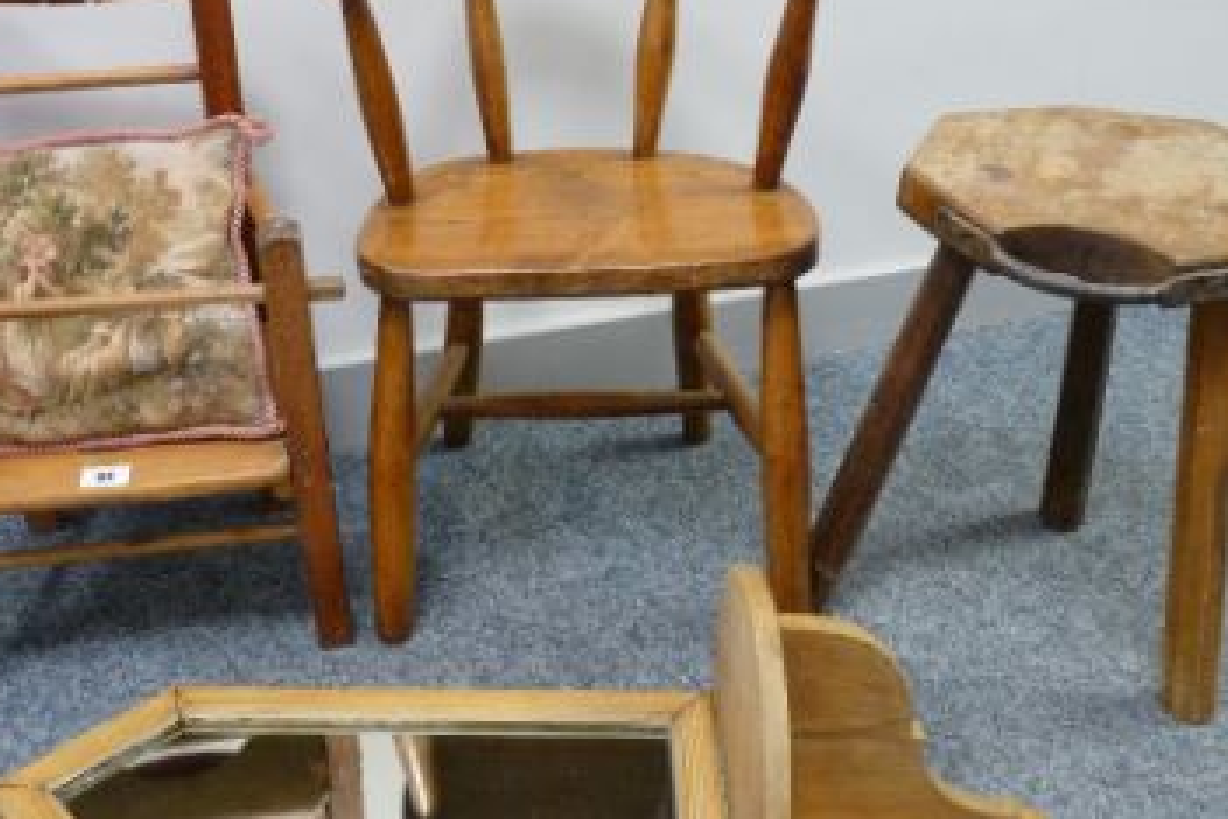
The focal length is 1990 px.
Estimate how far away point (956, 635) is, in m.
1.504
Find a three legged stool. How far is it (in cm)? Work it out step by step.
Pixel: (1100, 257)
Edges: (1100, 117), (1170, 712)
Apparent span = √((1170 - 1100)² + (712 - 117)²) = 599 px
Actual span ≈ 39.9 cm
Distance = focal length · actual span / apparent span = 1990 · 39.9 / 599 = 132.6 cm
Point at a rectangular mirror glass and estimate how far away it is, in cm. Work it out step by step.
Pixel: (393, 806)
Edges: (57, 792), (673, 813)
Apparent span = √((673 - 57)² + (813 - 792)²) = 616 px
Actual span ≈ 41.6 cm
Distance = focal length · actual span / apparent span = 1990 · 41.6 / 616 = 134.4 cm
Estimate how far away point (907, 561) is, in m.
1.594
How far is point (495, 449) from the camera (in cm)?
179.4
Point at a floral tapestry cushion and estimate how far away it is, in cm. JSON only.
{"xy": [82, 257], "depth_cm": 144.9}
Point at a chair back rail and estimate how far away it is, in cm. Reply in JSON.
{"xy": [659, 1], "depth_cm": 154.4}
